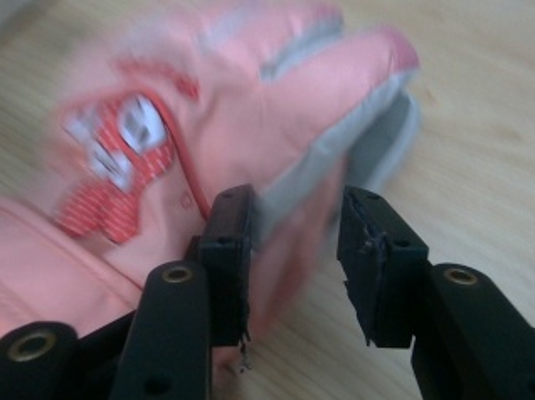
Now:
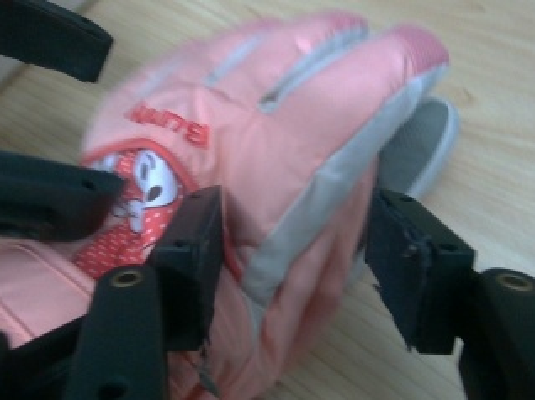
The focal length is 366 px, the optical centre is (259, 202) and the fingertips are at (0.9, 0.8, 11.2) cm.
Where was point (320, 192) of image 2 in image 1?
[311, 163]
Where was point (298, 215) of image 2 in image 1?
[290, 182]
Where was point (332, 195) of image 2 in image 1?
[320, 167]
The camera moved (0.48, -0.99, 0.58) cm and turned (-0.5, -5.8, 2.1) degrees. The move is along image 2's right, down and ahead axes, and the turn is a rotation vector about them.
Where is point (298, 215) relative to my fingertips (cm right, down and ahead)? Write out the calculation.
Match in image 1: (290, 182)
Lens distortion: small
Corrected for the turn = (290, 182) rotated by (0.5, 5.8, -2.1) degrees = (327, 177)
Shift in y = 177 - 215 = -38 px
Pixels from centre = 177 - 202 = -25 px
Depth = (focal length * move down - pixels from centre * move ahead) / shift = (366 * (-0.99) - (-25) * 0.58) / (-38) = (-362.34 - (-14.5)) / (-38) = -347.84 / (-38) = 9.2 cm
Right of the camera = (x - centre x) * depth / focal length = (298 - 259) * 9.2 / 366 = 1.0 cm
Down from the camera = (y - centre y) * depth / focal length = (215 - 202) * 9.2 / 366 = 0.3 cm
Offset = (right, down, depth) - fingertips = (1.0, 0.3, 9.2) - (0.9, 0.8, 11.2) = (0.1, -0.5, -2.0) cm
If I closed now, would that point be between the fingertips? maybe
